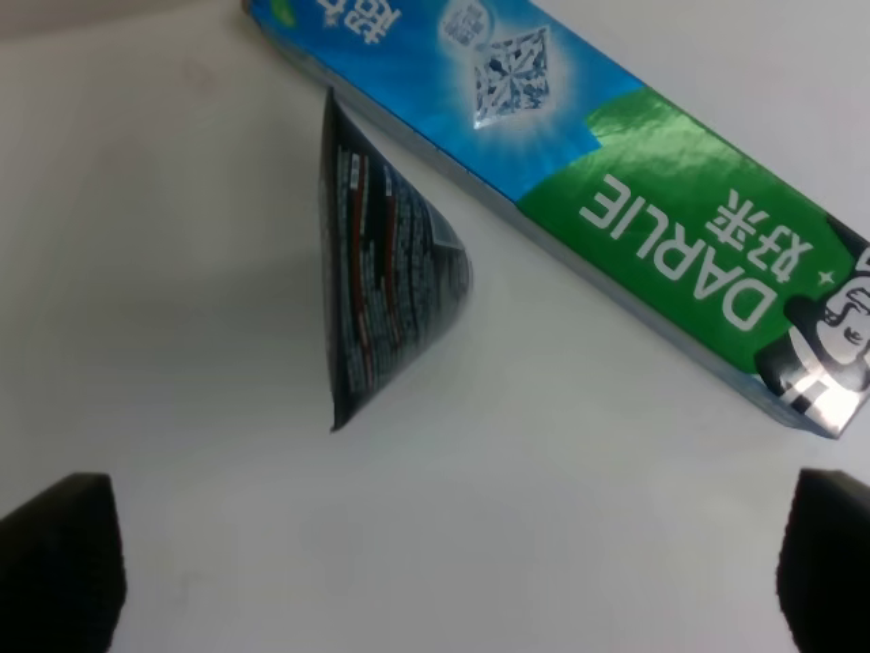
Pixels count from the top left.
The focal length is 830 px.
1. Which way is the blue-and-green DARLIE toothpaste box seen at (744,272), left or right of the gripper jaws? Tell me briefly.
right
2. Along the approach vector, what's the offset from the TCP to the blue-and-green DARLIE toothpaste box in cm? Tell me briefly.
14.3 centimetres more.
